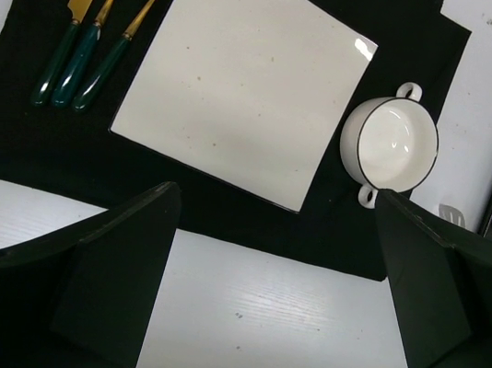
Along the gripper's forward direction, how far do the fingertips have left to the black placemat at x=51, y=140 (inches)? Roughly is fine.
Looks like 5 in.
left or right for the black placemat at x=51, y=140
Going by the photo, left.
